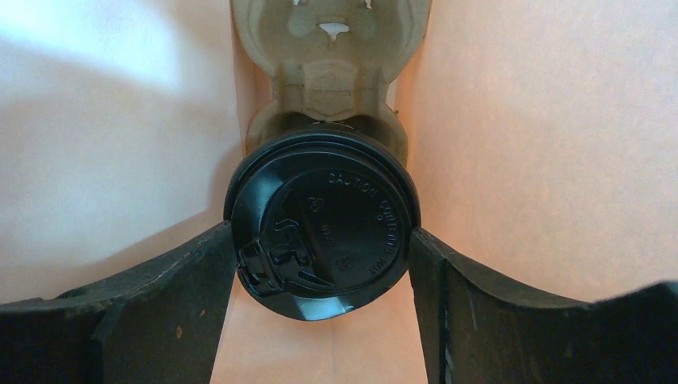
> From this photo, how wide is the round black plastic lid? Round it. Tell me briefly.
Somewhere near 0.08 m.
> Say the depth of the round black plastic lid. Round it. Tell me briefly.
I'd estimate 0.14 m.
